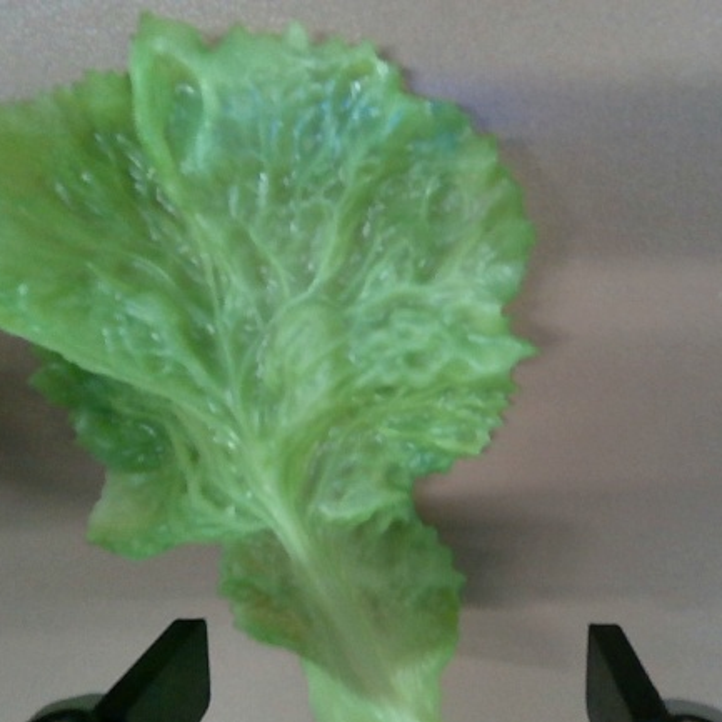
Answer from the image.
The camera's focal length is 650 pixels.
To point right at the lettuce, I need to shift 2.5 cm left and 9.3 cm up.
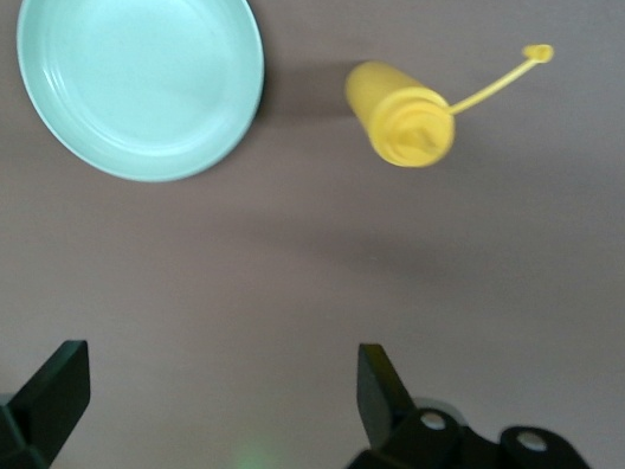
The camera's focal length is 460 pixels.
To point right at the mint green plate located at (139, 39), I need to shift 8.7 cm left and 15.6 cm up.
